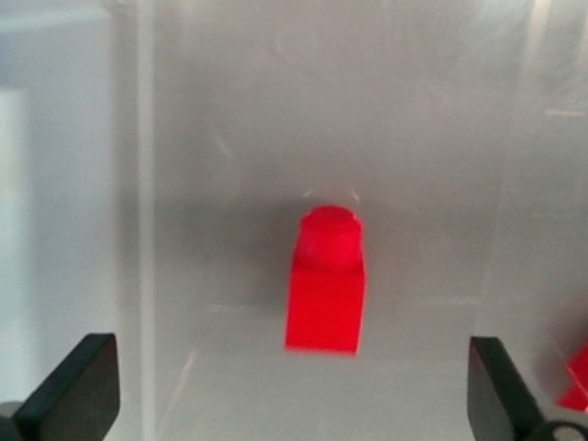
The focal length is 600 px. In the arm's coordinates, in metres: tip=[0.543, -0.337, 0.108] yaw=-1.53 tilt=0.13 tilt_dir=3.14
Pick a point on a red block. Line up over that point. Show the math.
Red block: pixel (327, 294)
Spot straight below the gripper: (306, 254)
Error right in the picture: about 0.008 m
Error up in the picture: about -0.015 m
Picture right, in the arm's axes = (cos(yaw), sin(yaw)) = (cos(-1.53), sin(-1.53)) = (0.041, -0.999)
Picture up, in the arm's axes = (-sin(yaw), cos(yaw)) = (0.999, 0.041)
Move = error right * picture right + error up * picture up = 0.008 * (0.041, -0.999) + (-0.015) * (0.999, 0.041) = (-0.015, -0.009) m
Goal = tip + move = (0.543, -0.337) + (-0.015, -0.009) = (0.528, -0.346) m
Distance to move = sqrt((-0.015)^2 + (-0.009)^2) = 0.017 m
Lined up before the move (within 0.02 m)? 0.017 < 0.02, so yes
